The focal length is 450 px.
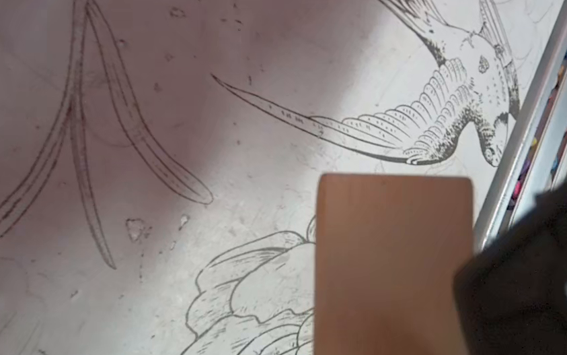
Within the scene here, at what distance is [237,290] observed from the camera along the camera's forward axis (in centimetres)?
17.2

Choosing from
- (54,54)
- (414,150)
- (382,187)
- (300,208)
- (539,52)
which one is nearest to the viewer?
(382,187)

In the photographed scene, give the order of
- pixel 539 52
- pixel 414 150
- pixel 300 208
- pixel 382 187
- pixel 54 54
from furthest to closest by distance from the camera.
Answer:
pixel 539 52 → pixel 414 150 → pixel 300 208 → pixel 54 54 → pixel 382 187

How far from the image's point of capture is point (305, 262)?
18.2 centimetres

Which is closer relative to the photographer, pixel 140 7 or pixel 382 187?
pixel 382 187

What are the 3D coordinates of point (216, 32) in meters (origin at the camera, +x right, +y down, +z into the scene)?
(-0.020, -0.044, 0.156)

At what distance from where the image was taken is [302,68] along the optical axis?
17.0 cm

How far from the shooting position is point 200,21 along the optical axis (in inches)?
6.03

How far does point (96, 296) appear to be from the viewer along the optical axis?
0.499 feet

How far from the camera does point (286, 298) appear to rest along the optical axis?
18.1 cm

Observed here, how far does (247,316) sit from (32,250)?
69 millimetres

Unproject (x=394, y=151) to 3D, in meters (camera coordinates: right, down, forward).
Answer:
(0.049, -0.011, 0.195)

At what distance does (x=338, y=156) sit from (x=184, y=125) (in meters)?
0.059

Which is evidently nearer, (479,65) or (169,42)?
(169,42)

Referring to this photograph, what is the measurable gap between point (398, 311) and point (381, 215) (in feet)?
0.059

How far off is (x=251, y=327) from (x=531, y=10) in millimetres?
207

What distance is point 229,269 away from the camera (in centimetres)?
16.9

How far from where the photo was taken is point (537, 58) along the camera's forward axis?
0.759 feet

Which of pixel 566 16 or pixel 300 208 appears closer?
pixel 300 208

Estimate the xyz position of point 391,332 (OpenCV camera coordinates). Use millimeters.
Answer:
(21, 28, 87)

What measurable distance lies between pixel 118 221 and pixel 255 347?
2.60 inches

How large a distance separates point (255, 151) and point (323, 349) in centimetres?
8.9

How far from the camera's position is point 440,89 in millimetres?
203
